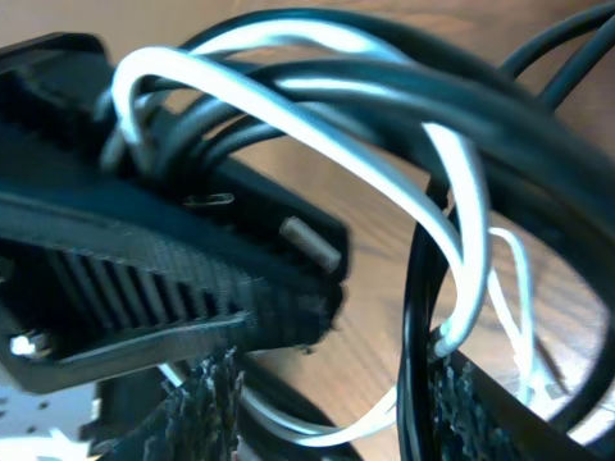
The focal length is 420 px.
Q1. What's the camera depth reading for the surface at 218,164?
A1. 0.077 m

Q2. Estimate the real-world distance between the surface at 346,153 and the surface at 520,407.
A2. 0.047 m

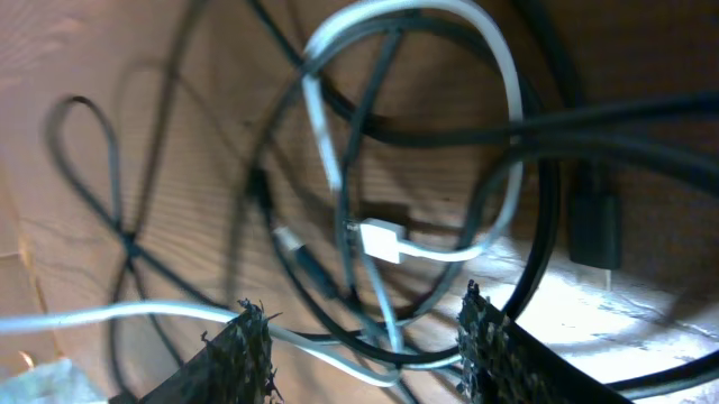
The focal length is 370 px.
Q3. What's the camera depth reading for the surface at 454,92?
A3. 0.112 m

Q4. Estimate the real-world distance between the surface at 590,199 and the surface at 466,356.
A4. 0.051 m

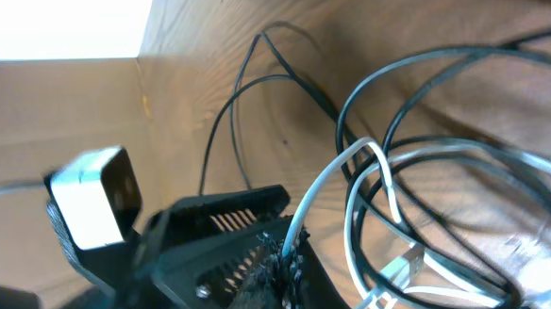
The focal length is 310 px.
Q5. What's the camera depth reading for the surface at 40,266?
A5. 0.759 m

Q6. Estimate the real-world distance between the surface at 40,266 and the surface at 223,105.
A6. 0.673 m

